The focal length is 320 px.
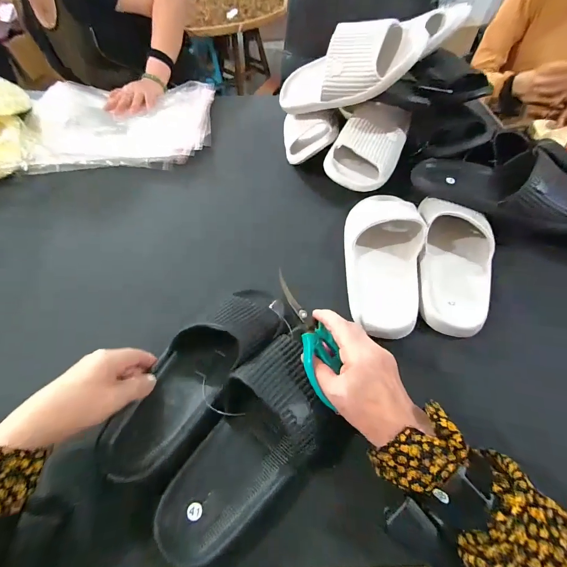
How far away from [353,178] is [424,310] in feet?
0.868

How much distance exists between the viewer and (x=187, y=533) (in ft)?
0.934

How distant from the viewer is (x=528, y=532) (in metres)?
0.237

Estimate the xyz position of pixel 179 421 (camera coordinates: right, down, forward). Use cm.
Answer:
(-10.6, 14.1, 32.5)

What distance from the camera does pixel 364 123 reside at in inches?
21.29

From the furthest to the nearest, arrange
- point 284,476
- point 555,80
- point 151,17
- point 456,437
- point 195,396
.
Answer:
point 151,17 > point 555,80 > point 195,396 > point 284,476 > point 456,437

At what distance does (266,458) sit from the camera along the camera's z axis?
1.033 ft

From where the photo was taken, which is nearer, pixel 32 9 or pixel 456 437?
pixel 456 437

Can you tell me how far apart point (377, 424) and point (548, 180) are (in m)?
0.464

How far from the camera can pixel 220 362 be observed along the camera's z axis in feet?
1.204

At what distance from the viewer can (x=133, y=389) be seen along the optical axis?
32.5 centimetres

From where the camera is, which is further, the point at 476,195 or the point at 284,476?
the point at 476,195

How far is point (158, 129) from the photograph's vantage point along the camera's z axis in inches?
29.36

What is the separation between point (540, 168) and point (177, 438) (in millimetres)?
611

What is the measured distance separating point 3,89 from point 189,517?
83.6cm

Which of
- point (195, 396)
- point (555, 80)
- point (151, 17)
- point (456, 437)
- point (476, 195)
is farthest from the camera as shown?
point (151, 17)

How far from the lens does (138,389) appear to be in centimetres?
33.1

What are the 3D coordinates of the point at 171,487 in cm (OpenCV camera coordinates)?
(-10.5, 19.0, 29.7)

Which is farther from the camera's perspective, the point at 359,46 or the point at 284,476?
the point at 359,46

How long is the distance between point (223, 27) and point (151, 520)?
9.000ft

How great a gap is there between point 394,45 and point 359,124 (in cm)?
11.3

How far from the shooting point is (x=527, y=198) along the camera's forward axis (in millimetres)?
499

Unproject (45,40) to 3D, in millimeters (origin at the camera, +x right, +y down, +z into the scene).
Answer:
(-717, -730, 957)
